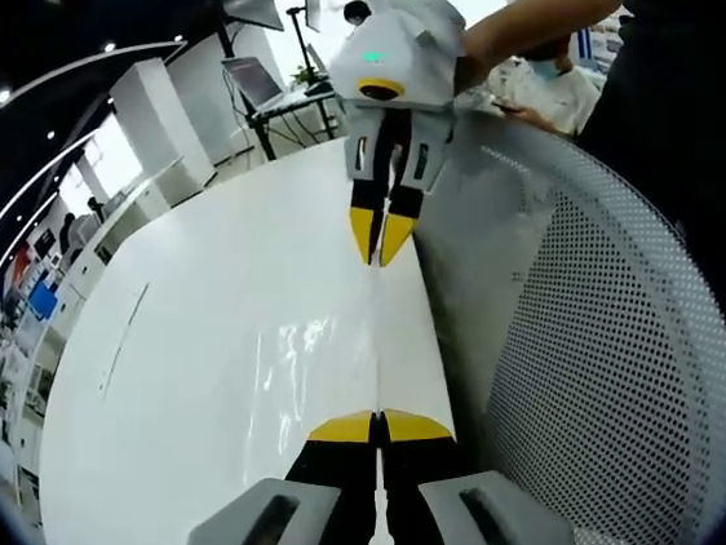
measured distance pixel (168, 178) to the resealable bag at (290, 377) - 457.9 centimeters
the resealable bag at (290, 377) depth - 24.9 centimeters
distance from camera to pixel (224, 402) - 24.5 centimeters
